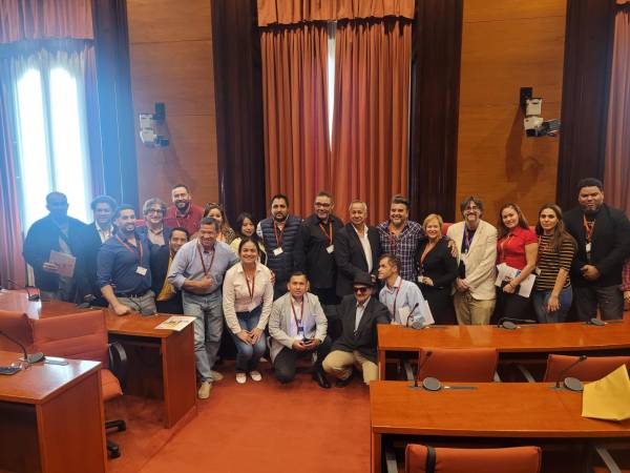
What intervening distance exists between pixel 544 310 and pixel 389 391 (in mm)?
2016

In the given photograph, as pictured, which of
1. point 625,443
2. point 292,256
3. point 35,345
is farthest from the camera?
point 292,256

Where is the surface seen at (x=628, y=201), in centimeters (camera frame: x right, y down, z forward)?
(351, -39, 524)

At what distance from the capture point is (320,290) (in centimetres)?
423

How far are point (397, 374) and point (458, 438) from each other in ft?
3.49

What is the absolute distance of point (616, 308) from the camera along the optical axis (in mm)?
3670

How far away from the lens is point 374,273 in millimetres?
3939

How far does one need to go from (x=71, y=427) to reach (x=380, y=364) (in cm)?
172

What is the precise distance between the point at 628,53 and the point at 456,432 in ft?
16.4

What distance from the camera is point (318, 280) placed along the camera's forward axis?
4145 millimetres

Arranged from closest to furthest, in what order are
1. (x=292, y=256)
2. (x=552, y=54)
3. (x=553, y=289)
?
(x=553, y=289), (x=292, y=256), (x=552, y=54)

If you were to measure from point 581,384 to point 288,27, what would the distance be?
475 cm

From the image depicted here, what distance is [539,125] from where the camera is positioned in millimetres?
4949

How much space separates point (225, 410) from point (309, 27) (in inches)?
166

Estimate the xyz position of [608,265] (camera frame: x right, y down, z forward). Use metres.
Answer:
(2.24, 0.22, 3.58)

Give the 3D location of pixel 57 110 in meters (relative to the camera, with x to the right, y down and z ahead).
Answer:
(-3.51, -1.71, 6.38)

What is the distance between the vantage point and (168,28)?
571 centimetres

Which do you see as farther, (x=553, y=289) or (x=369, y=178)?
(x=369, y=178)

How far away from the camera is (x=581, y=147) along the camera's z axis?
513 centimetres

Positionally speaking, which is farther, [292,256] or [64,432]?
[292,256]

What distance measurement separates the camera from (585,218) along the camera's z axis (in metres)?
3.69

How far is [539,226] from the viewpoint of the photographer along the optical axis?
3.77m

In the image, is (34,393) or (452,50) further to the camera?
(452,50)
